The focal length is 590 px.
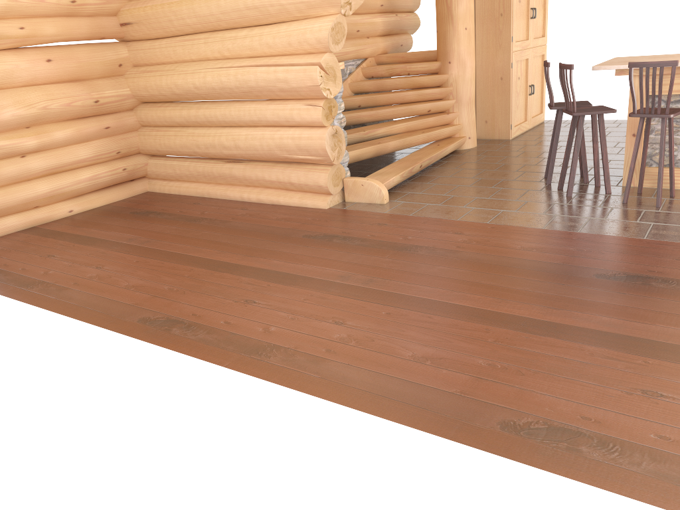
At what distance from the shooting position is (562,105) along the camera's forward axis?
21.0 feet

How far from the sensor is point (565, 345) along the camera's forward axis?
3.37 metres

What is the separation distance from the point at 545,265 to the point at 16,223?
18.9 ft

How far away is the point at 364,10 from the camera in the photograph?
8.78 meters

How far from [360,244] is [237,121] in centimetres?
258

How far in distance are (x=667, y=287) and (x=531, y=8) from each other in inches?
268

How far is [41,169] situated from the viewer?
6.93m

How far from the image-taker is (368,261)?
4.90 m

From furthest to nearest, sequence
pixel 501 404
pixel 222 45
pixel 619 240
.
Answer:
1. pixel 222 45
2. pixel 619 240
3. pixel 501 404

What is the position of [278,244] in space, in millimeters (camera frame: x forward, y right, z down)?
(5528, -577, -103)

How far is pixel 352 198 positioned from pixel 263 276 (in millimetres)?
2182

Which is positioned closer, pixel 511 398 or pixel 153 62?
pixel 511 398

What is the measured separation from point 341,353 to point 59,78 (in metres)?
5.54

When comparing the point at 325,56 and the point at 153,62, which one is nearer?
the point at 325,56

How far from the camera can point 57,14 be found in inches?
271

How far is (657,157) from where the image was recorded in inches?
239

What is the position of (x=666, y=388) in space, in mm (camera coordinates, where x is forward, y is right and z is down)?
(2902, 1608, 659)

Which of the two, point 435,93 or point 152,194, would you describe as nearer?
point 152,194

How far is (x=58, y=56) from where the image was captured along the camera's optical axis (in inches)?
274

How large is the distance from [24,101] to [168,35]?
1.86m

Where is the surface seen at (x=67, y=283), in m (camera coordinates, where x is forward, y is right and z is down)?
(5.04, -2.33, 0.25)

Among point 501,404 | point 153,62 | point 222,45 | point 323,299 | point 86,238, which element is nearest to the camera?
point 501,404

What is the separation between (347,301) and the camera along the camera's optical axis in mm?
4198
